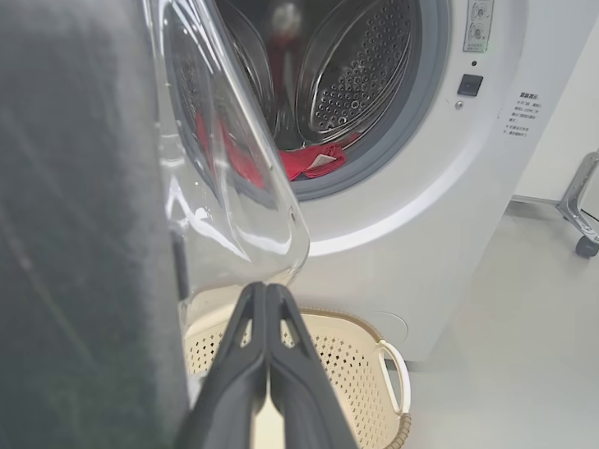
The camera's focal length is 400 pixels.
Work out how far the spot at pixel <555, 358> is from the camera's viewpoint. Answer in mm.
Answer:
Roughly 691 mm.
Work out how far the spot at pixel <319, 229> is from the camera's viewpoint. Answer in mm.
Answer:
Roughly 450 mm.
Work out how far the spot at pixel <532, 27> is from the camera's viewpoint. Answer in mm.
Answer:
Roughly 332 mm.
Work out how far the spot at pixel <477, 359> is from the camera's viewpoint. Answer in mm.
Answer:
Roughly 656 mm.
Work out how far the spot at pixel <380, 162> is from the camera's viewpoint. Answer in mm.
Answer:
Roughly 410 mm.
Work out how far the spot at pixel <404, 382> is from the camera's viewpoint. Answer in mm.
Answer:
Roughly 457 mm.
